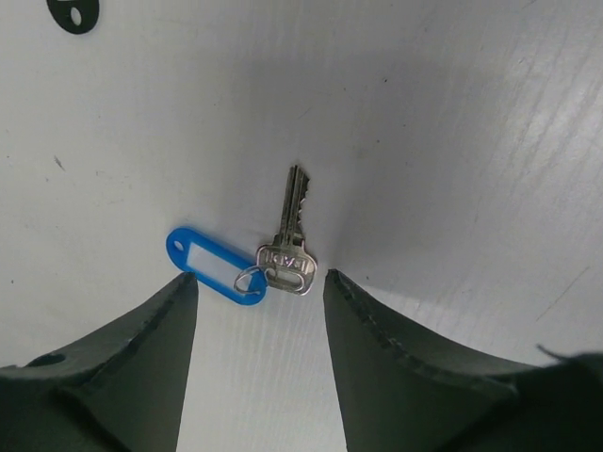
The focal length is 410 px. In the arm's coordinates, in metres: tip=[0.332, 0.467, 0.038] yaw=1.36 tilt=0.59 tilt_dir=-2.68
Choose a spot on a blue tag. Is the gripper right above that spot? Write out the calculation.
Blue tag: at (207, 264)
Spot straight below the gripper: (274, 260)
Offset right in the picture ≈ -0.031 m
Offset up in the picture ≈ -0.009 m
Picture right, in the arm's axes = (cos(yaw), sin(yaw)) = (cos(1.36), sin(1.36)) = (0.209, 0.978)
Picture up, in the arm's axes = (-sin(yaw), cos(yaw)) = (-0.978, 0.209)
Move = offset right * picture right + offset up * picture up = -0.031 * (0.209, 0.978) + (-0.009) * (-0.978, 0.209) = (0.002, -0.032) m
Target = tip + move = (0.332, 0.467) + (0.002, -0.032) = (0.334, 0.435) m
Distance to move = sqrt(0.002^2 + (-0.032)^2) = 0.032 m
Lined up (within 0.02 m)? 0.032 >= 0.02, so no
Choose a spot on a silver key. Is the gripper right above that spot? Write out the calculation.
Silver key: at (289, 246)
Spot straight below the gripper: (274, 260)
Offset right in the picture ≈ 0.006 m
Offset up in the picture ≈ 0.006 m
Picture right, in the arm's axes = (cos(yaw), sin(yaw)) = (cos(1.36), sin(1.36)) = (0.209, 0.978)
Picture up, in the arm's axes = (-sin(yaw), cos(yaw)) = (-0.978, 0.209)
Move = offset right * picture right + offset up * picture up = 0.006 * (0.209, 0.978) + 0.006 * (-0.978, 0.209) = (-0.005, 0.007) m
Target = tip + move = (0.332, 0.467) + (-0.005, 0.007) = (0.327, 0.474) m
Distance to move = sqrt((-0.005)^2 + 0.007^2) = 0.009 m
Lined up (within 0.02 m)? 0.009 < 0.02, so yes
